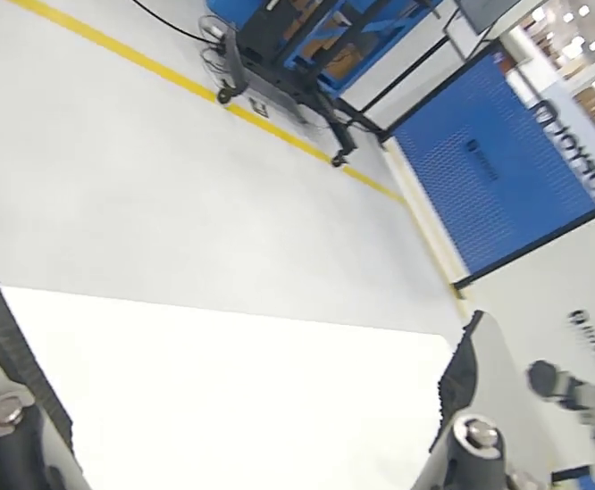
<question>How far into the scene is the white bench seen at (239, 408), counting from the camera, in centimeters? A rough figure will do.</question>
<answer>40 cm.</answer>
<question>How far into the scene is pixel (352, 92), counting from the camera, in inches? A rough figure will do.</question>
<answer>142 in.</answer>
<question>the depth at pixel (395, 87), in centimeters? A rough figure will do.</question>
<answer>362 cm.</answer>
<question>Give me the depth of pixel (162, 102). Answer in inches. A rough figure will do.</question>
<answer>71 in.</answer>
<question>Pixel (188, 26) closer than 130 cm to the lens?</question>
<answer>Nope.</answer>
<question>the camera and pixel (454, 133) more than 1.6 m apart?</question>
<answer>Yep.</answer>
